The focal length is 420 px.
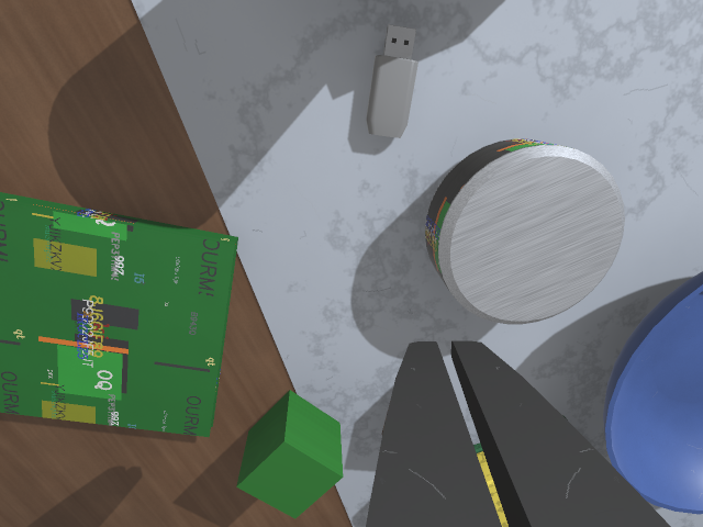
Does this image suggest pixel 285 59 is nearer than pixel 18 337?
Yes

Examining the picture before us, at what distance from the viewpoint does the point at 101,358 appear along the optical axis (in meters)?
0.220

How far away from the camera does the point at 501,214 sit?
17.7 cm

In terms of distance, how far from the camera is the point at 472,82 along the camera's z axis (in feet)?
0.622

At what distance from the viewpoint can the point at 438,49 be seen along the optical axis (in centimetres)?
18.4

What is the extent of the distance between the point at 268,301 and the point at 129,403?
9.8cm

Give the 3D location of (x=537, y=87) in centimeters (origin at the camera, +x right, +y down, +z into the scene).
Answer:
(8.6, -8.2, 19.2)

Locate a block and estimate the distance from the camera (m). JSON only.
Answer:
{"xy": [291, 456], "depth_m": 0.214}

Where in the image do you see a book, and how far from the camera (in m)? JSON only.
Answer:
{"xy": [111, 317], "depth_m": 0.212}

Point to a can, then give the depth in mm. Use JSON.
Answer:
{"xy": [524, 230], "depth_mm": 181}

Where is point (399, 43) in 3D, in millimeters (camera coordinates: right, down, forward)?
(20, -93, 176)

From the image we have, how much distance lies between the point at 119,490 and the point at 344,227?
228 mm

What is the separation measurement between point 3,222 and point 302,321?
5.79 inches

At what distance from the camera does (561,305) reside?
19.6 cm

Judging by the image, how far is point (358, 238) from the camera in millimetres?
214

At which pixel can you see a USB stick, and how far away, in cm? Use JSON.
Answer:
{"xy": [392, 83], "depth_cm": 18.0}

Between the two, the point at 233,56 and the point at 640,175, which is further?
the point at 640,175

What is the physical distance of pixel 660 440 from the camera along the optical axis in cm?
26.5

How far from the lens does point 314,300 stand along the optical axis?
0.740 feet

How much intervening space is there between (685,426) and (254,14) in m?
0.346

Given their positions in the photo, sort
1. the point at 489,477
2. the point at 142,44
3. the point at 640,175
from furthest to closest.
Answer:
1. the point at 489,477
2. the point at 640,175
3. the point at 142,44
